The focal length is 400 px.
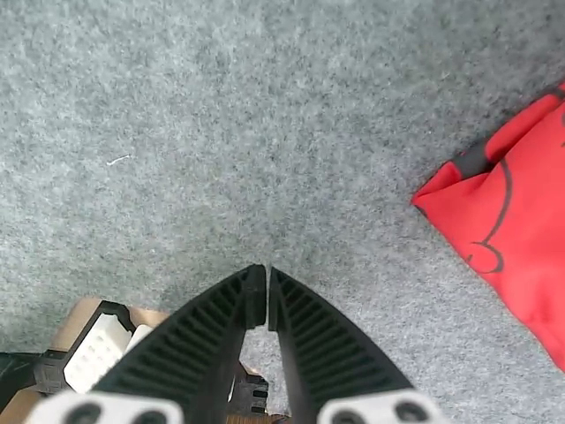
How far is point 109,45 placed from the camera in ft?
0.586

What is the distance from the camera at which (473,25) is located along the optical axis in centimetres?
16.8

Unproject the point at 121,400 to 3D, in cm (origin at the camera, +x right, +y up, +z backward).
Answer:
(-3.2, -3.6, -7.6)

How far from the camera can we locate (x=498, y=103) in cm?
18.1

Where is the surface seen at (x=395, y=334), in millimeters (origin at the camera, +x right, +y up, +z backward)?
(65, -75, -247)

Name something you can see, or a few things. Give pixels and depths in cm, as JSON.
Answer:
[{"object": "red printed shirt", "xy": [508, 256], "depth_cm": 18.7}]

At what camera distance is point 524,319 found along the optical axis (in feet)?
0.712

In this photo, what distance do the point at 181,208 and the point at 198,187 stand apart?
0.016m

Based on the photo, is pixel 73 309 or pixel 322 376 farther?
pixel 73 309

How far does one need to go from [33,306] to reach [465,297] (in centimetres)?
26.6

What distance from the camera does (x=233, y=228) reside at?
21.8cm

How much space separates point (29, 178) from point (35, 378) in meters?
0.156

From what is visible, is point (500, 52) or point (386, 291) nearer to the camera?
point (500, 52)

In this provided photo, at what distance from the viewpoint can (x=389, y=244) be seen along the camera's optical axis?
218 mm

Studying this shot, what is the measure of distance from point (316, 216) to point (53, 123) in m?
0.140

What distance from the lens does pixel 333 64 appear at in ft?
0.582

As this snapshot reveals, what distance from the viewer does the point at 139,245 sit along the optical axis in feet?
0.742

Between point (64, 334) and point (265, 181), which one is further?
point (64, 334)
